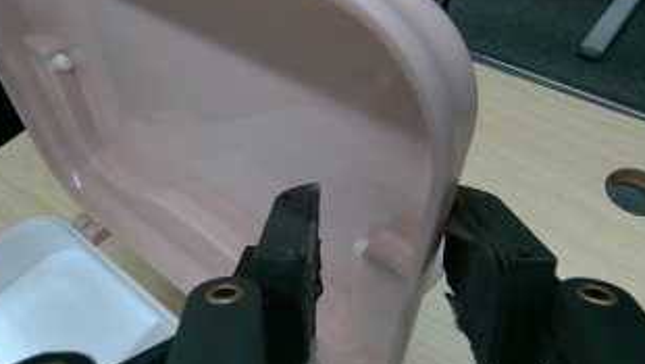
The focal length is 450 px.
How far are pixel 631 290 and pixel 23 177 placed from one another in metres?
0.539

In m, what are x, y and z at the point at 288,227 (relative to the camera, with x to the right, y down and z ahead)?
(-0.006, 0.009, 0.085)

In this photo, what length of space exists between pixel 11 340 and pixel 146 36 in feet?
0.956

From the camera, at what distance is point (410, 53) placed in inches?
2.89

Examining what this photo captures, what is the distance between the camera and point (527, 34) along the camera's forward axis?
1594 mm

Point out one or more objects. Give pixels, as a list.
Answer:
- lid (215, 100)

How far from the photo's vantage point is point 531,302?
2.85 inches

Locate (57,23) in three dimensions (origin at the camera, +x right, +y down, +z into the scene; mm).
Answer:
(-122, -73, 215)

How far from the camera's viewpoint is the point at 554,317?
68mm

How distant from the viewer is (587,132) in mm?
398

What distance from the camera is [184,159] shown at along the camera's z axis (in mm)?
224

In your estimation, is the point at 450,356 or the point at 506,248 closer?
the point at 506,248

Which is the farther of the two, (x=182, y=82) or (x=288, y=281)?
(x=182, y=82)

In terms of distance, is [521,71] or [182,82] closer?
[182,82]

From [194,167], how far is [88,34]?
78 millimetres

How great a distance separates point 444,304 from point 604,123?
0.776ft

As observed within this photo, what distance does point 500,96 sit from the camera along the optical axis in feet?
1.437

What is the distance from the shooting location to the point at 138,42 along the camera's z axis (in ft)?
0.643
